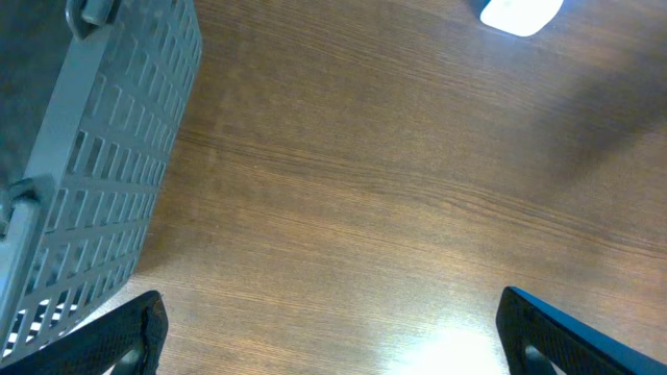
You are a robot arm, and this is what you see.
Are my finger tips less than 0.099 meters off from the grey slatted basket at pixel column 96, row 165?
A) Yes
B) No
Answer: B
